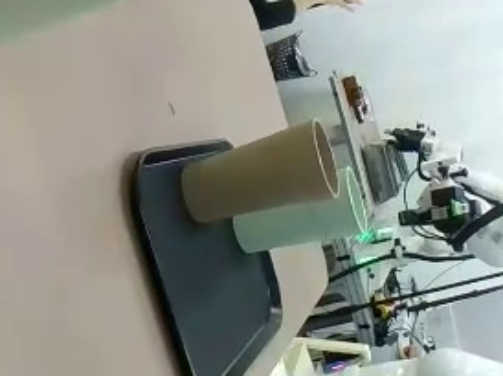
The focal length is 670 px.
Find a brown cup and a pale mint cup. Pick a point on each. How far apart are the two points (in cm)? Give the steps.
Brown cup: at (279, 169), depth ≈ 67.1 cm
Pale mint cup: at (336, 219), depth ≈ 79.8 cm
Offset in the image plane ≈ 8.2 cm
Depth offset = 79.8 − 67.1 = 12.7 cm
Total distance = √(offset in the image plane² + depth offset²) = √(8.2² + 12.7²) = 15.1 cm
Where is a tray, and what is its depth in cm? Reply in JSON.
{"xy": [217, 292], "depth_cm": 73.8}
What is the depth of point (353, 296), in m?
2.61
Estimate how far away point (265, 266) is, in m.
0.91
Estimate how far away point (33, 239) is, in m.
0.45
